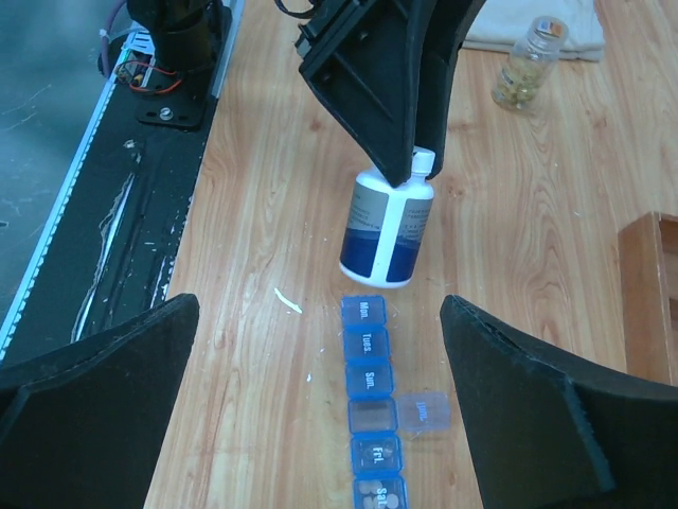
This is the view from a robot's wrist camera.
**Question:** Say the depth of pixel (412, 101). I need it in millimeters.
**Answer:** around 215 mm

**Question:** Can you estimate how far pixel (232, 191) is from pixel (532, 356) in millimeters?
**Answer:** around 376 mm

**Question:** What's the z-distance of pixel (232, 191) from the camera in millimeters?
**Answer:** around 423 mm

